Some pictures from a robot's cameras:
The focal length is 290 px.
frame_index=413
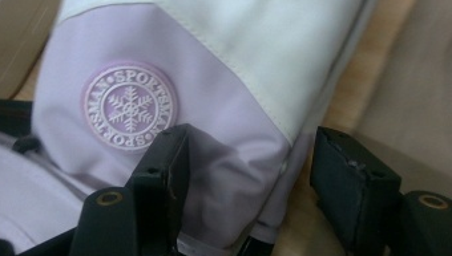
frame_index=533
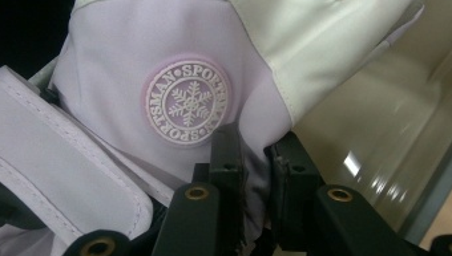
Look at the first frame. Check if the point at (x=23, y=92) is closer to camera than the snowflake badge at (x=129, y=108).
No

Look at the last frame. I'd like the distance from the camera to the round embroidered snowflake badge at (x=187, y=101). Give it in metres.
0.087 m

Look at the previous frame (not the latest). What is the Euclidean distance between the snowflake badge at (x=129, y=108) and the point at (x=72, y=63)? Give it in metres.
0.030 m

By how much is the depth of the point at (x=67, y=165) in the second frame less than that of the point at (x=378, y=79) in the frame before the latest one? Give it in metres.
0.039 m

